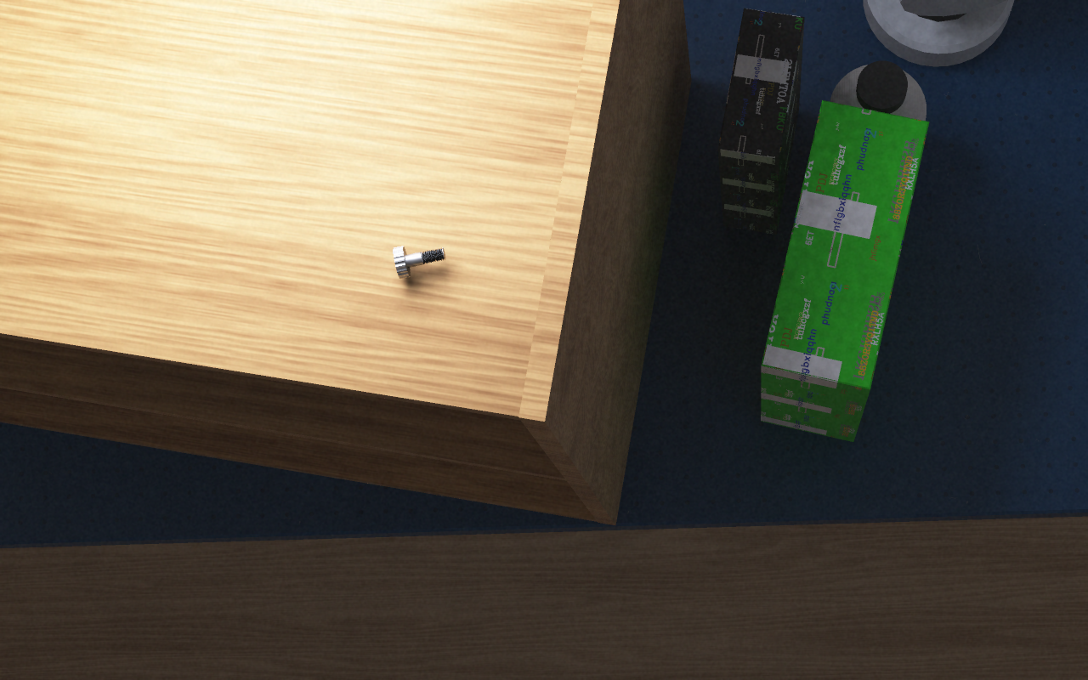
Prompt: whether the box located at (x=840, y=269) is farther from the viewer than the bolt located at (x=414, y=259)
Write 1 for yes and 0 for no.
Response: 1

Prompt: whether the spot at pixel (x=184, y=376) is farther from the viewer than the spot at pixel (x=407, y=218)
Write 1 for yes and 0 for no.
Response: 1

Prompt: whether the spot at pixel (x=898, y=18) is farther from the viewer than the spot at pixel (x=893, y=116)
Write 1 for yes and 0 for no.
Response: 1

